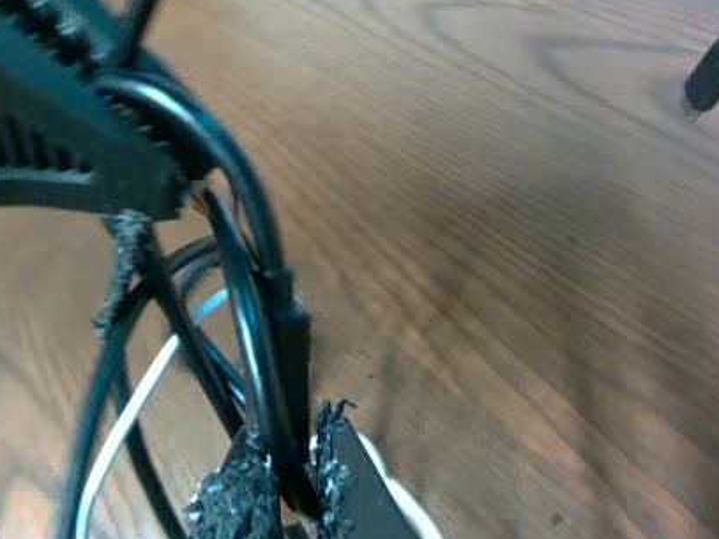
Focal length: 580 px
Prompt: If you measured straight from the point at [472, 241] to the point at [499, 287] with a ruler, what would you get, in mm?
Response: 36

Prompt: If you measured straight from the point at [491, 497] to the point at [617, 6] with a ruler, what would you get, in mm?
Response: 376

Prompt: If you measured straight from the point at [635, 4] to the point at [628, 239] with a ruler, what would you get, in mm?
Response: 221

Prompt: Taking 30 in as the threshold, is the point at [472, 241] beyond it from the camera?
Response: no

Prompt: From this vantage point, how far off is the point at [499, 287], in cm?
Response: 33.3

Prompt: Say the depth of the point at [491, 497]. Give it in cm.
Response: 27.0

